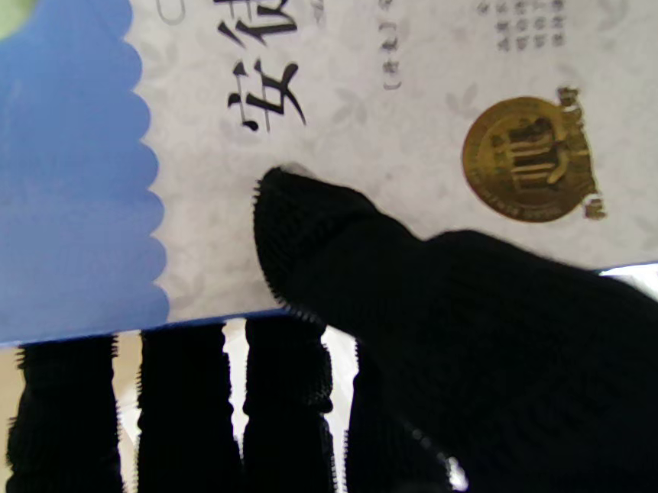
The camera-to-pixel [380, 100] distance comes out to 0.092 m.
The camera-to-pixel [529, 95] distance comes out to 0.095 m.
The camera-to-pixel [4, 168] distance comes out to 0.077 m.
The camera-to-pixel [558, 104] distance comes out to 0.096 m.
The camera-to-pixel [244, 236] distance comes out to 0.087 m.
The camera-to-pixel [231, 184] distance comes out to 0.087 m.
